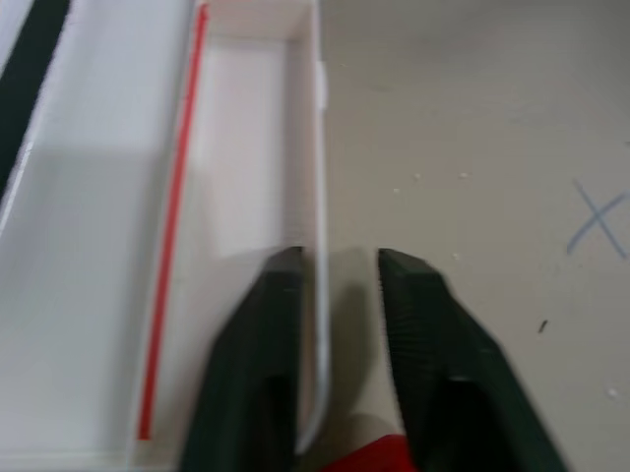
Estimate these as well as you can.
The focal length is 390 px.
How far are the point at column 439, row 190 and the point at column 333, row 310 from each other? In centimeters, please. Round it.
around 5 centimeters

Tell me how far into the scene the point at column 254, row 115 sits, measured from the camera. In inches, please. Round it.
around 5 inches

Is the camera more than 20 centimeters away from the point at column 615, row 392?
no

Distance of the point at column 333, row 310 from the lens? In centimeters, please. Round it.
around 10 centimeters

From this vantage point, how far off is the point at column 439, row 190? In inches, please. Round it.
around 5 inches

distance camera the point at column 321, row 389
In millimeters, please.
around 89 millimeters

